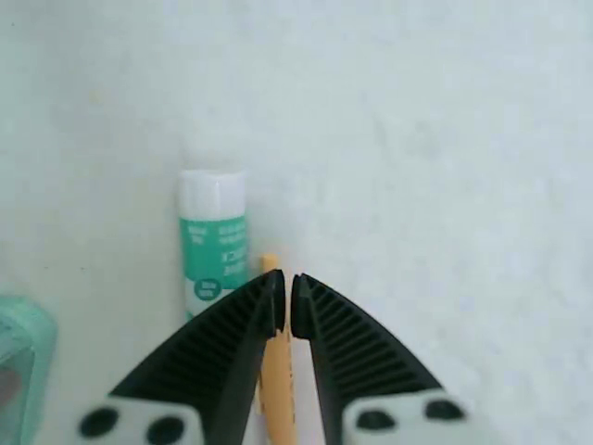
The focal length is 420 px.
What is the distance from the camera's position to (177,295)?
0.517 feet

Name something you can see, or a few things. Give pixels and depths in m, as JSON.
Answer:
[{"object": "pencil", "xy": [275, 395], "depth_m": 0.154}]

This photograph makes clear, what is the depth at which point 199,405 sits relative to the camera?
0.082m

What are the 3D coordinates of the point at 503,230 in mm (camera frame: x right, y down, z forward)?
(67, 3, 143)

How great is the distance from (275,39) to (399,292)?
3.76 inches

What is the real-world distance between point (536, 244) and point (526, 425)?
0.074m

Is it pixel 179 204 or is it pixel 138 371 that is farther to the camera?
pixel 179 204

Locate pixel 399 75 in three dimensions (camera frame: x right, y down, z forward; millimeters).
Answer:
(30, -47, 133)

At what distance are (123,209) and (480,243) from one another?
12.6cm

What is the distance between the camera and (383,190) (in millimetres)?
142

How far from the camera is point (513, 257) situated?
0.476ft

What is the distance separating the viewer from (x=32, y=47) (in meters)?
0.139

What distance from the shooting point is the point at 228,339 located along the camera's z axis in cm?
10.3

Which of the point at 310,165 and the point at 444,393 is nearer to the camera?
the point at 444,393

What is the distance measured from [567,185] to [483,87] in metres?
0.044

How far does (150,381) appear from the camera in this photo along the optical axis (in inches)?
3.47

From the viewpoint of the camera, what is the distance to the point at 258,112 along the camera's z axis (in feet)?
0.455
